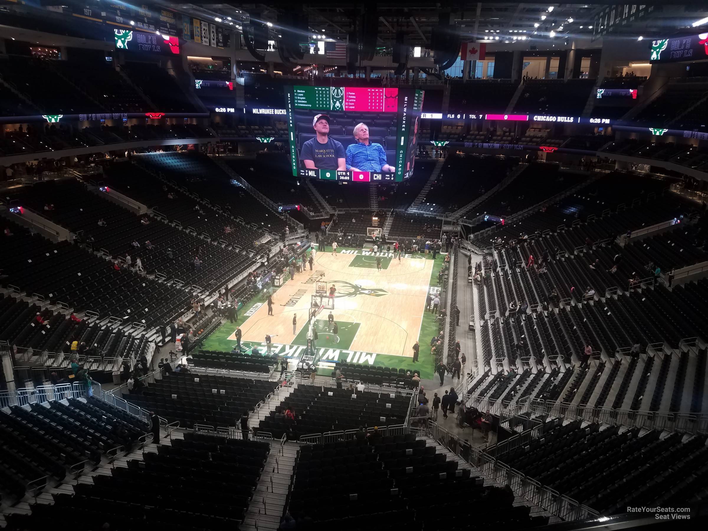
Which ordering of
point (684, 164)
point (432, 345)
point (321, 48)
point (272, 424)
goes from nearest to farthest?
point (272, 424)
point (432, 345)
point (684, 164)
point (321, 48)

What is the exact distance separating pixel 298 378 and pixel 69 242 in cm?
1366

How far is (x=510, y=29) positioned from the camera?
34.4 metres

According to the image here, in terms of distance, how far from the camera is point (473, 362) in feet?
63.7

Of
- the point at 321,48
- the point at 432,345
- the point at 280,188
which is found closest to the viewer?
the point at 432,345

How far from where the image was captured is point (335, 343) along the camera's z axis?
832 inches

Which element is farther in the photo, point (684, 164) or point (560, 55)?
point (560, 55)

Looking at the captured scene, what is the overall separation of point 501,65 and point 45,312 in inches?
1677

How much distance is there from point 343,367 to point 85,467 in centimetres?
906

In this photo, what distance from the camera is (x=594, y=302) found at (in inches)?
799

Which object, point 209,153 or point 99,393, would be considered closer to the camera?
point 99,393

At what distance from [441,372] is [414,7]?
47.0ft

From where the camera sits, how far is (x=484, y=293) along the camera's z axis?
25875 millimetres

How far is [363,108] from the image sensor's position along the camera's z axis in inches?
906

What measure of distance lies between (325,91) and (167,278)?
1172cm

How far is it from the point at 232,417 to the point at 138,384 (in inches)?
150

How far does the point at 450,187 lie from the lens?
1693 inches

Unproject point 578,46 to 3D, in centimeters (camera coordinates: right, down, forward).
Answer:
(1863, -1824, 4134)

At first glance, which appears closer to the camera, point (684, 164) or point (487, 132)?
point (684, 164)

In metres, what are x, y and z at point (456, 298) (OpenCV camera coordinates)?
(5.20, 1.70, 25.31)

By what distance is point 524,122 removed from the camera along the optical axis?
147 ft

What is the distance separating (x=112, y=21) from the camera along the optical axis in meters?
30.5

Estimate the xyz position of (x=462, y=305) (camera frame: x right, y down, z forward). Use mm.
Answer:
(5546, 2060, 25438)
